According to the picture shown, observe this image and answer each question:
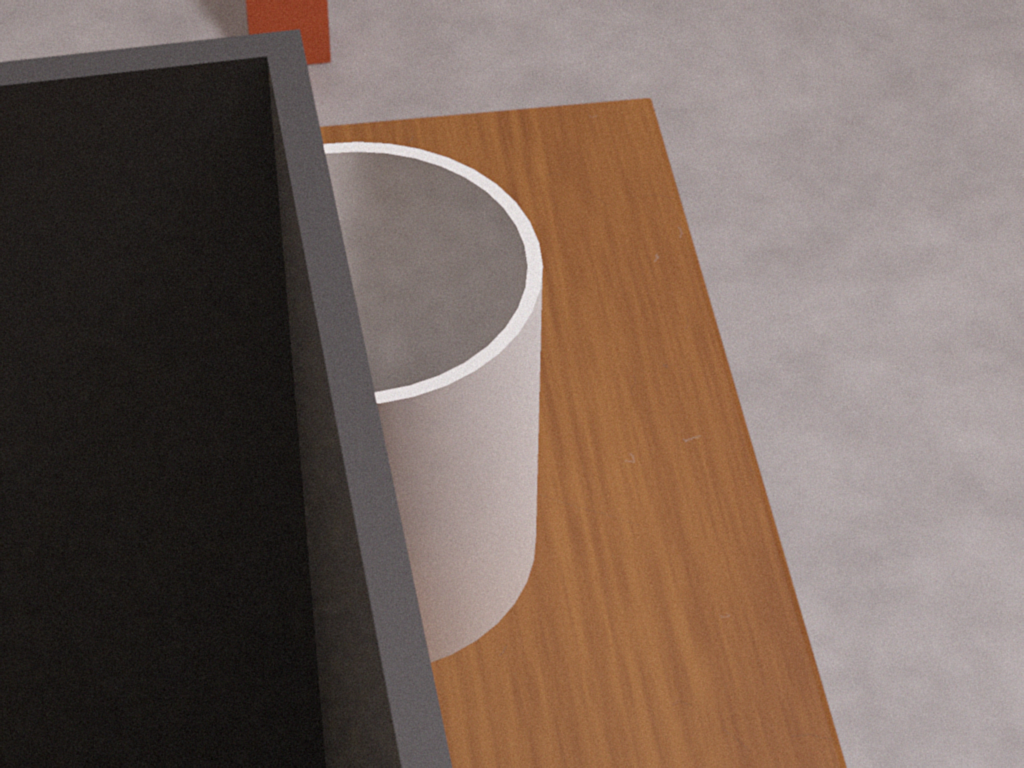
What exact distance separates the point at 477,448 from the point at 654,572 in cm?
7.9

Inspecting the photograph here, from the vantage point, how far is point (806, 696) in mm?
536

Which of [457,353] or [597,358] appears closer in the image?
[457,353]

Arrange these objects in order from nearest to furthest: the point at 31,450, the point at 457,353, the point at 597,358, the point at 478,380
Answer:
1. the point at 31,450
2. the point at 478,380
3. the point at 457,353
4. the point at 597,358

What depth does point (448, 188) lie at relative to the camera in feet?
1.734

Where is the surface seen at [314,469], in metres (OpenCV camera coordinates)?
(-0.030, 0.013, 0.361)

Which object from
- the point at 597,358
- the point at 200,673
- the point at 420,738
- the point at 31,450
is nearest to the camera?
the point at 420,738

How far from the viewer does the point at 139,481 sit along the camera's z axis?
400 millimetres

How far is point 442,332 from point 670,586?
0.263ft

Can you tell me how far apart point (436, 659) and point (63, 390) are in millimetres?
180

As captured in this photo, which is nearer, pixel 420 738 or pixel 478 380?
pixel 420 738

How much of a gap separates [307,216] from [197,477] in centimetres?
9.6

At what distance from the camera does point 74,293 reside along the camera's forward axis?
367mm

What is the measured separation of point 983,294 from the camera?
1.666 meters

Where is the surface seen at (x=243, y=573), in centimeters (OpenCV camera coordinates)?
(-4.7, 3.4, 42.2)

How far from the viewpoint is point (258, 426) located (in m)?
0.396

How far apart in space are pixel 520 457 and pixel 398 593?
24.7cm

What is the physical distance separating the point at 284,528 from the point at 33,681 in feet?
0.190

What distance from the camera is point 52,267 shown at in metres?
0.362

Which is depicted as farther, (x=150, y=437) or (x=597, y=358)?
(x=597, y=358)

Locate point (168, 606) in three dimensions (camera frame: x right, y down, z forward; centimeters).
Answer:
(-6.1, 4.0, 42.4)

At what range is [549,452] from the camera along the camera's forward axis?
0.586 metres

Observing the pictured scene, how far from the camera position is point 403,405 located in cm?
47.8
